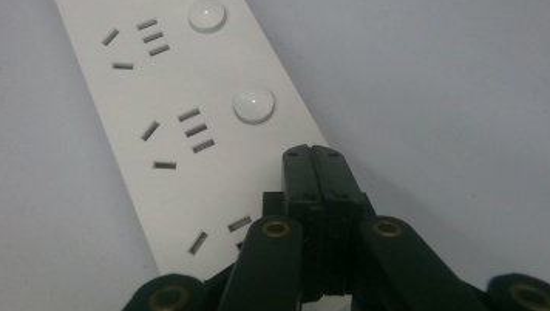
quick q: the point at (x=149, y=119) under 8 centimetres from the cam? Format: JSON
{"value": false}

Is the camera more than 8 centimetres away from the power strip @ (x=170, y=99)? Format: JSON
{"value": true}

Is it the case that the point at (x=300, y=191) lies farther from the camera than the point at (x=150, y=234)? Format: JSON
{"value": false}

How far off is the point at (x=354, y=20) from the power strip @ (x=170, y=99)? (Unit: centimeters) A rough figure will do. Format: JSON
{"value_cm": 10}

